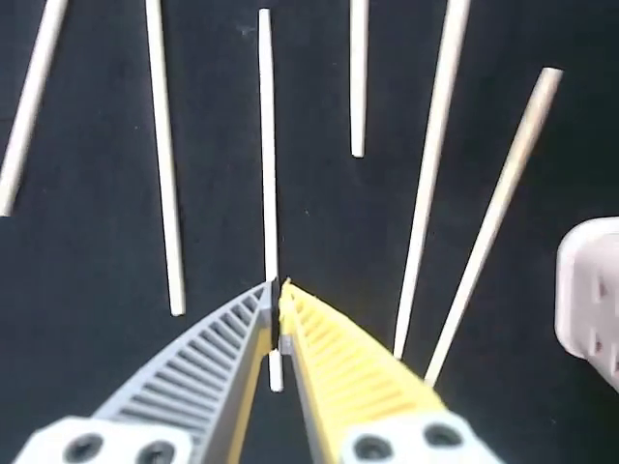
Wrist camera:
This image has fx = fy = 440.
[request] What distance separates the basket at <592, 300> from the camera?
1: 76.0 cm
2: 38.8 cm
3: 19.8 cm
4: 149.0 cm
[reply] 3
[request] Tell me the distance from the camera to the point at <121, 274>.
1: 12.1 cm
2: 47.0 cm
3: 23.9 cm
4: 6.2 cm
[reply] 3
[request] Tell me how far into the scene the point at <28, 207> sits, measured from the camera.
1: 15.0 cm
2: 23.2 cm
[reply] 2
